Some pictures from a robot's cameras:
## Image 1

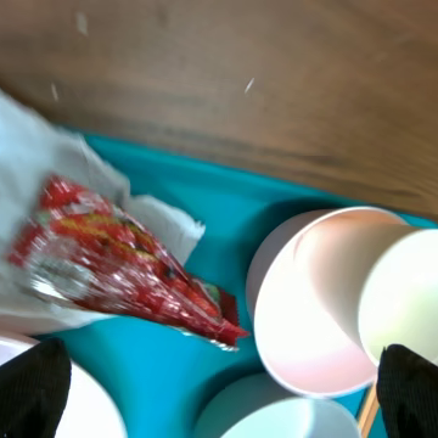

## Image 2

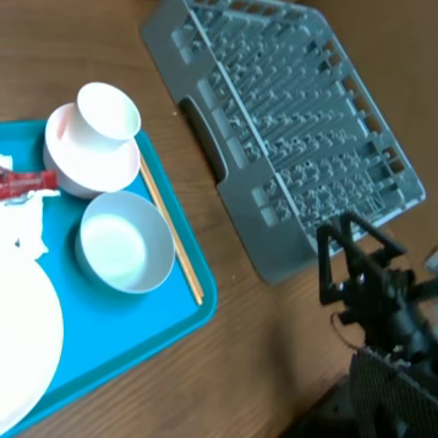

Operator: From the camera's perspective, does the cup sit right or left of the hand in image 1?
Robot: right
